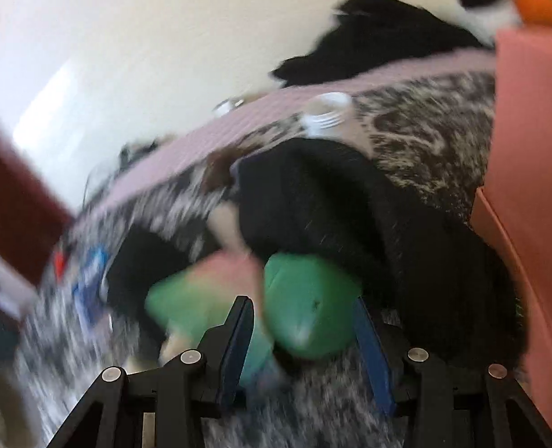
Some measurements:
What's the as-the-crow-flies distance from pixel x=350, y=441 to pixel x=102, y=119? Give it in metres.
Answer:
0.776m
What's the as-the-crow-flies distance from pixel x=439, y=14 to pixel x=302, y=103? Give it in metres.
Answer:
0.404m
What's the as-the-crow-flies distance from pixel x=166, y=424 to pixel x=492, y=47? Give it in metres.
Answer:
0.638m
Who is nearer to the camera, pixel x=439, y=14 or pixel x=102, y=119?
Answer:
pixel x=439, y=14
